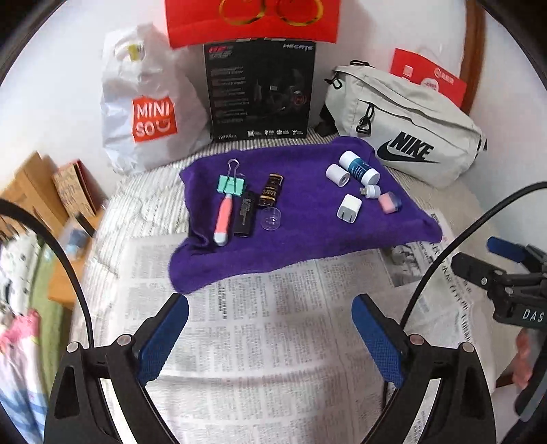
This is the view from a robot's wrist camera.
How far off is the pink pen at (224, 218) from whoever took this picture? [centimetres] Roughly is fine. It's roughly 28 centimetres from the lens.
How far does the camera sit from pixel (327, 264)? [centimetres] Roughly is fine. 26 centimetres from the camera.
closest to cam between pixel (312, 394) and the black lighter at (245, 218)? Looks like pixel (312, 394).
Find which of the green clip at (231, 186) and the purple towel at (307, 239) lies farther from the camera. The green clip, it's more distant.
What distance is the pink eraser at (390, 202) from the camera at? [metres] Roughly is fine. Close to 0.29 metres.
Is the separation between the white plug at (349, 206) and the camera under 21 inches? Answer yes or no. yes
